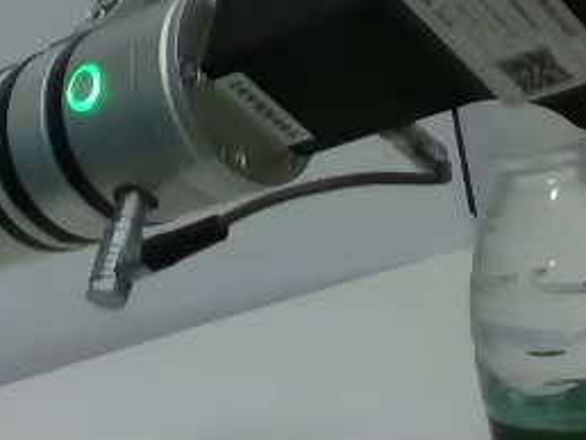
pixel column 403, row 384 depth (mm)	726
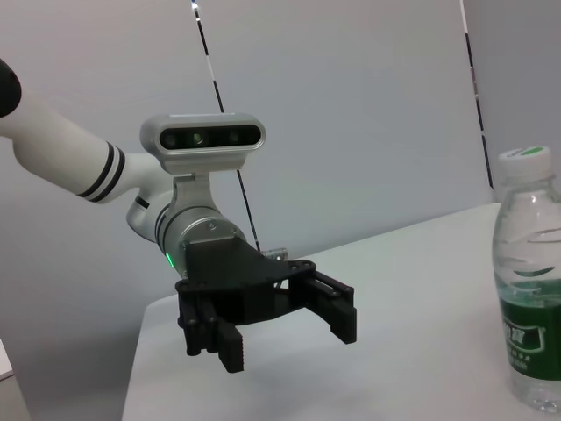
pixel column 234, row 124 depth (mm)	412
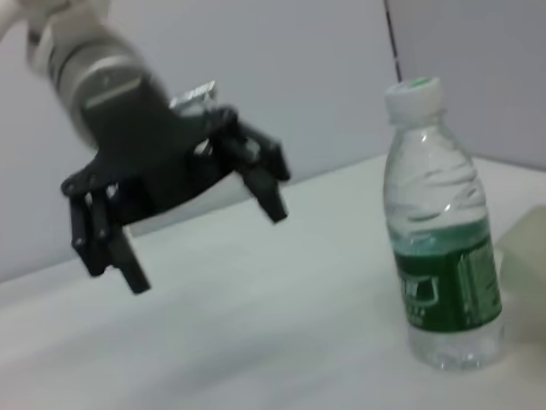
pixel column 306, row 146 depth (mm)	952
